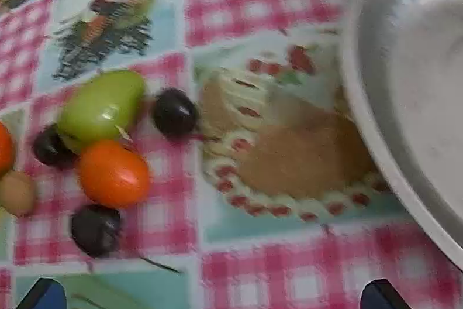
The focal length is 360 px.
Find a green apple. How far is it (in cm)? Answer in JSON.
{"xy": [101, 103], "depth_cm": 17.9}
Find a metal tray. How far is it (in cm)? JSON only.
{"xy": [434, 141], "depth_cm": 15.7}
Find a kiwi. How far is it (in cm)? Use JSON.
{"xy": [17, 192], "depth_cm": 19.3}
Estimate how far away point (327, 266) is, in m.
0.15
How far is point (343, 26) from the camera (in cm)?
15.7
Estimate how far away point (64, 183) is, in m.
0.21
